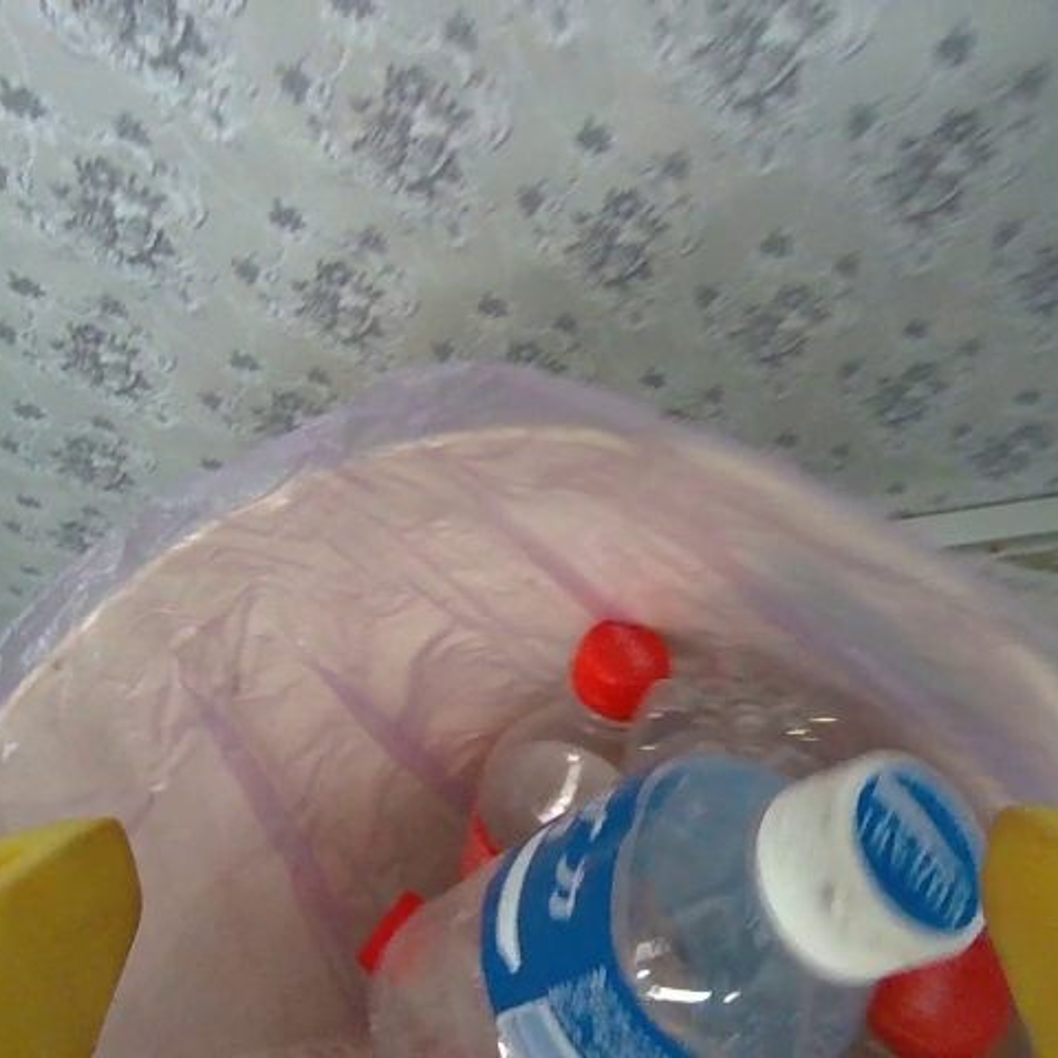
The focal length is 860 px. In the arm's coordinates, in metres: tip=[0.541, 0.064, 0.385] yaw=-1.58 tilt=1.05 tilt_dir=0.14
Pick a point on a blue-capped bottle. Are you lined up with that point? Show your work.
Blue-capped bottle: pixel (721, 909)
Spot straight below the gripper: (665, 944)
Offset right in the image ≈ 0.011 m
Offset up in the image ≈ 0.005 m
Image right, in the arm's axes = (cos(yaw), sin(yaw)) = (cos(-1.58), sin(-1.58)) = (-0.009, -1.000)
Image up, in the arm's axes = (-sin(yaw), cos(yaw)) = (1.000, -0.009)
Move = offset right · image right + offset up · image up = 0.011 · (-0.009, -1.000) + 0.005 · (1.000, -0.009) = (0.005, -0.011) m
New position = tip + move = (0.541, 0.064) + (0.005, -0.011) = (0.546, 0.053) m
Length of the move = √(0.005² + (-0.011)²) = 0.012 m
Lined up (within 0.02 m)? 0.012 < 0.02, so yes
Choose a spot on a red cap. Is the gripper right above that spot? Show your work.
Red cap: pixel (620, 660)
Spot straight below the gripper: (665, 944)
Offset right in the image ≈ -0.017 m
Offset up in the image ≈ 0.088 m
Image right, in the arm's axes = (cos(yaw), sin(yaw)) = (cos(-1.58), sin(-1.58)) = (-0.009, -1.000)
Image up, in the arm's axes = (-sin(yaw), cos(yaw)) = (1.000, -0.009)
Move = offset right · image right + offset up · image up = -0.017 · (-0.009, -1.000) + 0.088 · (1.000, -0.009) = (0.088, 0.016) m
New position = tip + move = (0.541, 0.064) + (0.088, 0.016) = (0.629, 0.080) m
Length of the move = √(0.088² + 0.016²) = 0.089 m
Lined up (within 0.02 m)? 0.089 ≥ 0.02, so no
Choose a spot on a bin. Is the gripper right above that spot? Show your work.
Bin: pixel (276, 673)
Spot straight below the gripper: (665, 944)
Offset right in the image ≈ -0.117 m
Offset up in the image ≈ 0.086 m
Image right, in the arm's axes = (cos(yaw), sin(yaw)) = (cos(-1.58), sin(-1.58)) = (-0.009, -1.000)
Image up, in the arm's axes = (-sin(yaw), cos(yaw)) = (1.000, -0.009)
Move = offset right · image right + offset up · image up = -0.117 · (-0.009, -1.000) + 0.086 · (1.000, -0.009) = (0.087, 0.116) m
New position = tip + move = (0.541, 0.064) + (0.087, 0.116) = (0.628, 0.180) m
Length of the move = √(0.087² + 0.116²) = 0.145 m
Lined up (within 0.02 m)? 0.145 ≥ 0.02, so no
